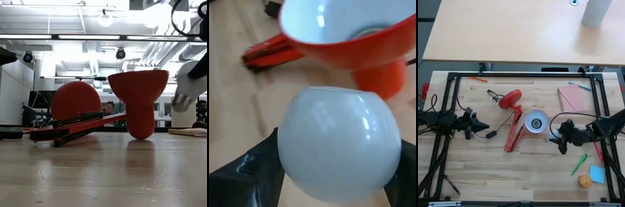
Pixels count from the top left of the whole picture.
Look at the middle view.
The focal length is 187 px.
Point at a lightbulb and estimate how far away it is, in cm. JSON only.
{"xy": [338, 143], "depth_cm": 6.9}
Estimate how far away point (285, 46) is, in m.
0.261
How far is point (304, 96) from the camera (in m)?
0.083
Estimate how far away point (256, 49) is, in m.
0.286
